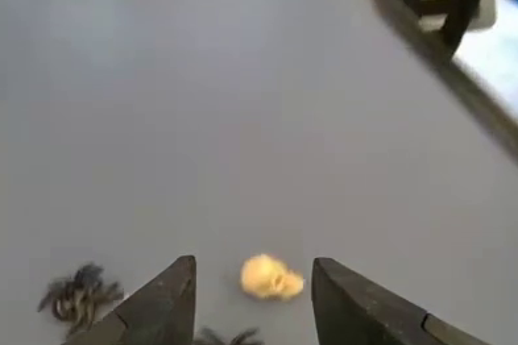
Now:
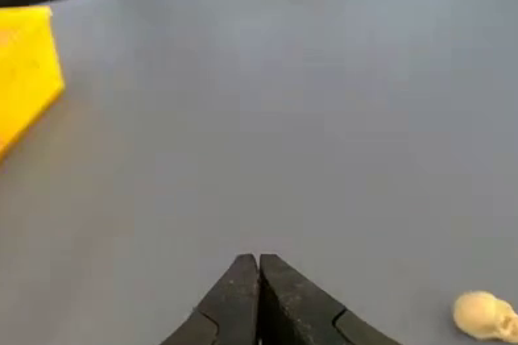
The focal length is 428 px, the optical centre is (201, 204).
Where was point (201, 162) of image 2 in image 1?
[16, 152]
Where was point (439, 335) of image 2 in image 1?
[230, 297]
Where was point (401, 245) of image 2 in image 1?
[203, 222]
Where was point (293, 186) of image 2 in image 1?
[108, 173]
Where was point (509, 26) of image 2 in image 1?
[299, 32]
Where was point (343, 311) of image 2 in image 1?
on the gripper
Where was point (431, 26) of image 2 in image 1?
[239, 27]
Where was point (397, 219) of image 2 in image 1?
[201, 199]
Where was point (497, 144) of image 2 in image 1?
[285, 130]
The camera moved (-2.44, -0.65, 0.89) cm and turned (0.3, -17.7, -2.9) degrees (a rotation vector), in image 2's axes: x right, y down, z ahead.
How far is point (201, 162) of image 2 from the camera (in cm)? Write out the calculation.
In image 1: (16, 152)
Lens distortion: small
Corrected for the turn = (16, 152) rotated by (-0.3, 17.7, 2.9) degrees = (161, 153)
Shift in x = 161 - 201 = -40 px
Pixels from centre = 161 - 201 = -40 px
Depth = (focal length · move right - pixels from centre · move ahead) / shift = (428 · (-2.44) - (-40) · 0.89) / (-40) = (-1044.32 - (-35.6)) / (-40) = -1008.72 / (-40) = 25.2 cm
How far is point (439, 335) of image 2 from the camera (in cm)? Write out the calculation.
In image 1: (230, 297)
Lens distortion: small
Corrected for the turn = (230, 297) rotated by (-0.3, 17.7, 2.9) degrees = (365, 311)
Shift in x = 365 - 439 = -74 px
Pixels from centre = 365 - 201 = 164 px
Depth = (focal length · move right - pixels from centre · move ahead) / shift = (428 · (-2.44) - 164 · 0.89) / (-74) = (-1044.32 - 145.96) / (-74) = -1190.28 / (-74) = 16.1 cm
